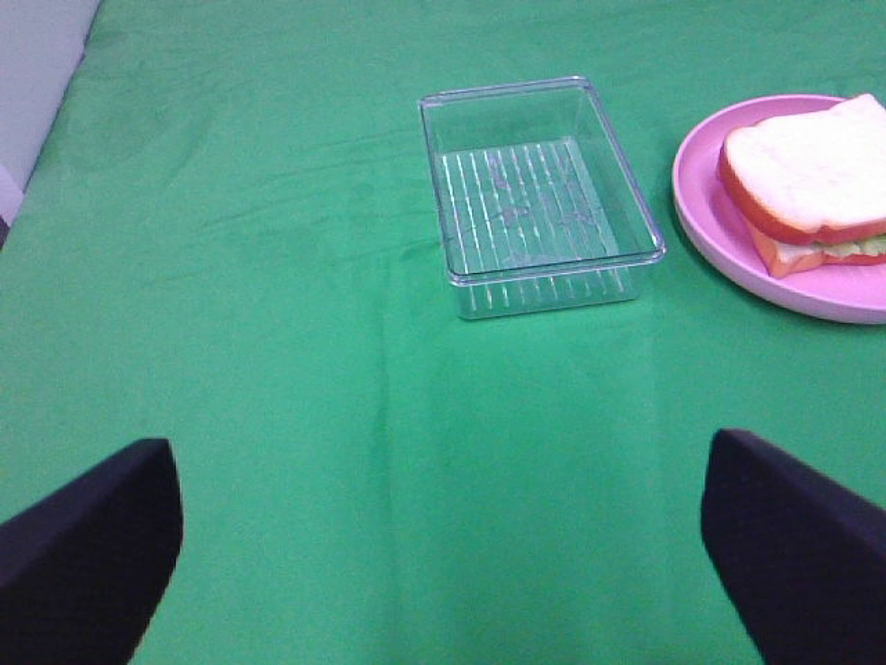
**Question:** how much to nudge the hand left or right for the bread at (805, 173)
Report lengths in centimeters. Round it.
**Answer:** right by 24 centimeters

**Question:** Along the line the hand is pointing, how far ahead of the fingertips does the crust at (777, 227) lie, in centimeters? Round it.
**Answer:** approximately 32 centimeters

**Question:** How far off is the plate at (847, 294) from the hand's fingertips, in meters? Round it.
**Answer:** approximately 0.41 meters

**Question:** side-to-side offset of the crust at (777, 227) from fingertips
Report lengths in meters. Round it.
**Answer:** right by 0.22 meters

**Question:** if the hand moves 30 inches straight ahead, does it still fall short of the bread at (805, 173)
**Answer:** no

